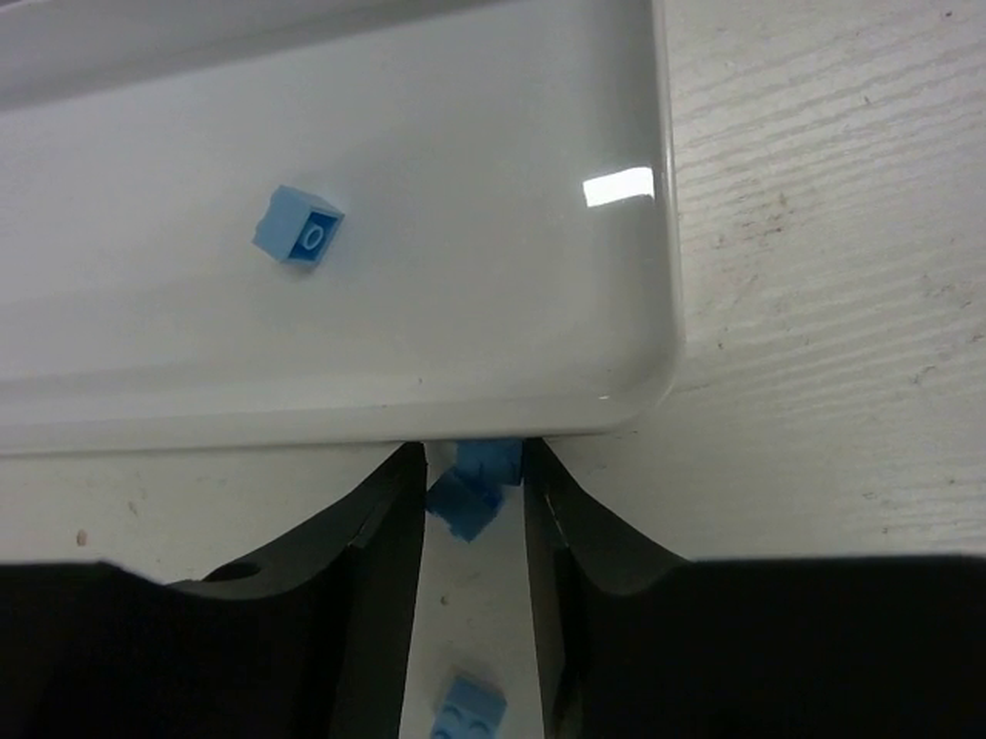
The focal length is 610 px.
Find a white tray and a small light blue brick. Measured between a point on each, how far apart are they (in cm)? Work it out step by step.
White tray: pixel (478, 304), depth ~ 15.1 cm
Small light blue brick: pixel (299, 224), depth ~ 14.2 cm
Difference across the image ~ 4.5 cm
Depth difference = 15.1 - 14.2 = 0.9 cm
Distance = sqrt(difference across the image**2 + depth difference**2) = sqrt(4.5**2 + 0.9**2) = 4.6 cm
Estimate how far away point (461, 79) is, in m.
0.14
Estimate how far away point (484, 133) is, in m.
0.14
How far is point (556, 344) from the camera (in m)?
0.15
